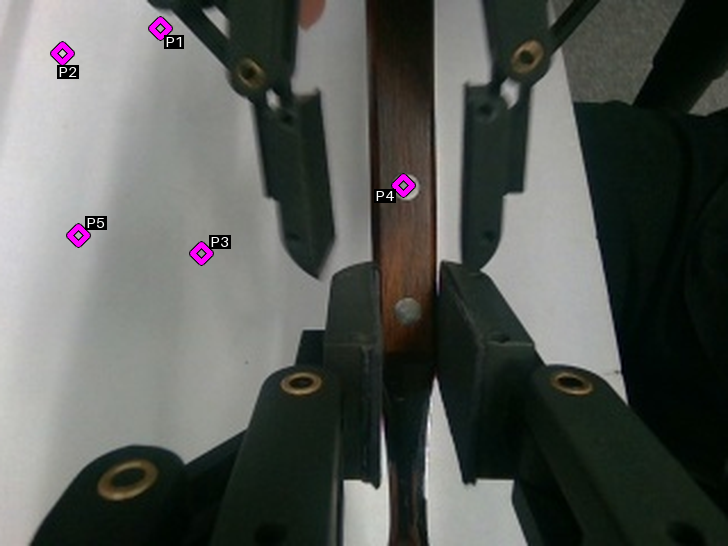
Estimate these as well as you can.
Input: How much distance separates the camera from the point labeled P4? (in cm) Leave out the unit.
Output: 9.4
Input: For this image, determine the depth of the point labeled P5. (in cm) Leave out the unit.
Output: 18.3
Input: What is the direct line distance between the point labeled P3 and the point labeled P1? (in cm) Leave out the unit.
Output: 10.8
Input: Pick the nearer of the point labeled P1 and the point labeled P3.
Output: point labeled P3
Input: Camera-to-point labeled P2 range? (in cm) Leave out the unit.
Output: 20.9
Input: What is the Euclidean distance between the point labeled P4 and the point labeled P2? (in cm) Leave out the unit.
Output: 19.5
